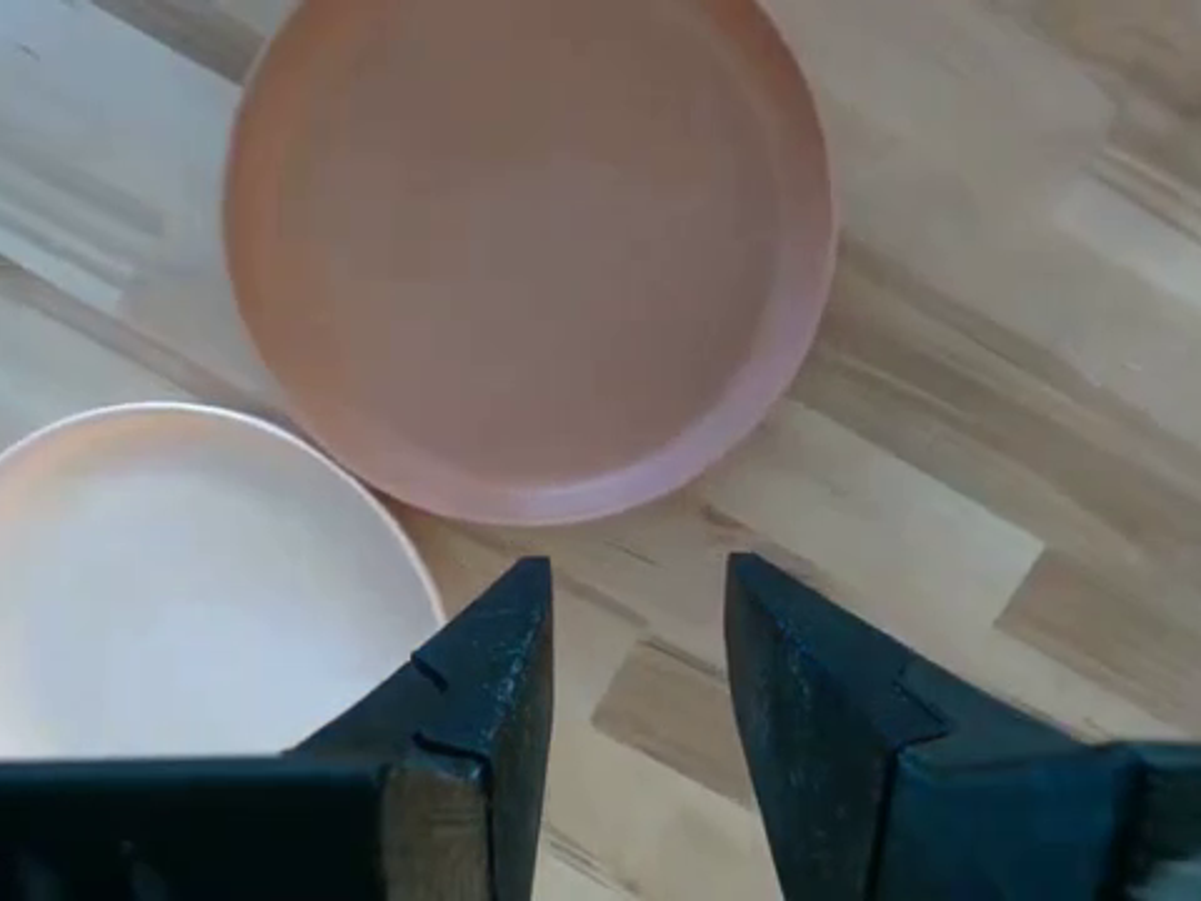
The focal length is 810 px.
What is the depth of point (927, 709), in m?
0.066
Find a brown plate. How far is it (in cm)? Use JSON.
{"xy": [531, 251], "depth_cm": 26.7}
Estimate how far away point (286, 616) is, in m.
0.288
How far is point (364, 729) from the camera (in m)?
0.061
